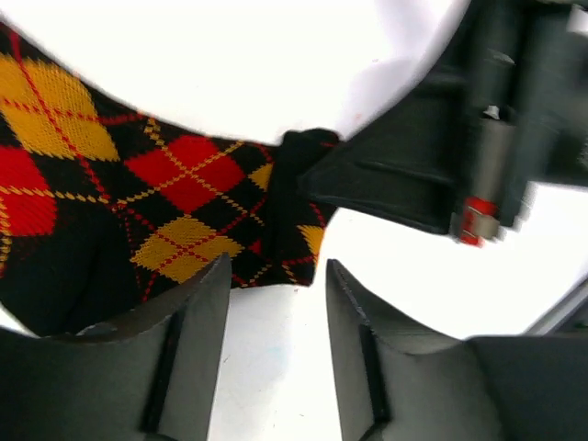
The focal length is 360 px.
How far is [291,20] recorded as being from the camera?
0.20m

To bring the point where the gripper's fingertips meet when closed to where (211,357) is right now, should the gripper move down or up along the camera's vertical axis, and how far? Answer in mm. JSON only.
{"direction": "down", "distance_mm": 26}

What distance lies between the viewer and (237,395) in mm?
203

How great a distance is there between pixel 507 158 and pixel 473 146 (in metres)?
0.01

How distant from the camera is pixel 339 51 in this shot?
0.736 ft

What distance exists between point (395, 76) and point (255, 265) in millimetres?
164

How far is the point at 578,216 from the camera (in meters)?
0.42

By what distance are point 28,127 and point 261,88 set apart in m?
0.11

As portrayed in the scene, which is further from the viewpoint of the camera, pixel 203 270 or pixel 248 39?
pixel 248 39

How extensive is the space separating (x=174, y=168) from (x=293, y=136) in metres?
0.07

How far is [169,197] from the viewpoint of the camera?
173 millimetres

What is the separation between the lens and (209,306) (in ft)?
0.37

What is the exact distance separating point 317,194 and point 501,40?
0.10 metres

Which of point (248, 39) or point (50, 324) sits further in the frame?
point (248, 39)

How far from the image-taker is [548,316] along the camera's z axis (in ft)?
1.29

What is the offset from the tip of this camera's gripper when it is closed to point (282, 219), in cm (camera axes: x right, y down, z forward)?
(0.0, -2.0, 4.8)

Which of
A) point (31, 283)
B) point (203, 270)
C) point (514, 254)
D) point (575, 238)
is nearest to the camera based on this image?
point (203, 270)

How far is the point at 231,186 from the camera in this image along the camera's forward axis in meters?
0.19

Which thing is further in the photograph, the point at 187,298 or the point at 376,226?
the point at 376,226

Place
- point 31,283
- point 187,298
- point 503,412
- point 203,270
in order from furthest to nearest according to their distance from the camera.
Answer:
1. point 31,283
2. point 203,270
3. point 187,298
4. point 503,412

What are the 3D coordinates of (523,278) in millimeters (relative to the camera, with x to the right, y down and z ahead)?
(234, 57, 362)

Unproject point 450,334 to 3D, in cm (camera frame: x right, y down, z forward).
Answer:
(13.5, 9.5, 30.4)

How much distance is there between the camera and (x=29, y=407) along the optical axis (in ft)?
0.14

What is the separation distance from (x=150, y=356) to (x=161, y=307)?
0.02 metres

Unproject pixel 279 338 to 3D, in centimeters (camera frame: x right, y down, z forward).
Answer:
(-0.8, 6.9, 21.5)

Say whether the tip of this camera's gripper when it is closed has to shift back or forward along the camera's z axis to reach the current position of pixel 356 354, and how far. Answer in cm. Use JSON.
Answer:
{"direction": "back", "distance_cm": 7.2}

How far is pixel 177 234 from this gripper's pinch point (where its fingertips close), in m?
0.06
